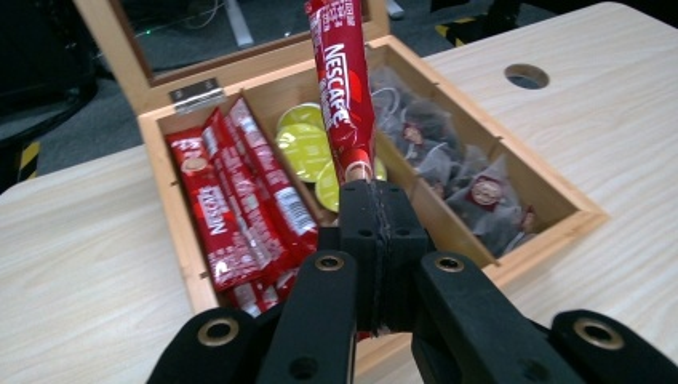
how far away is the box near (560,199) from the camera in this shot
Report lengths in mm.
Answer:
Roughly 211mm.
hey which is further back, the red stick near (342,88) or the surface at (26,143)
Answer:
I think the surface at (26,143).
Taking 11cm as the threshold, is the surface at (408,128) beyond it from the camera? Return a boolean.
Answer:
true
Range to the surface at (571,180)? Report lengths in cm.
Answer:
It's roughly 30.9cm from the lens.
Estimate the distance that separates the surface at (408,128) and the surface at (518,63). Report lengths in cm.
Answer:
It's about 25.0cm.
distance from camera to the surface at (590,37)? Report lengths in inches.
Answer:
It's about 17.6in away.
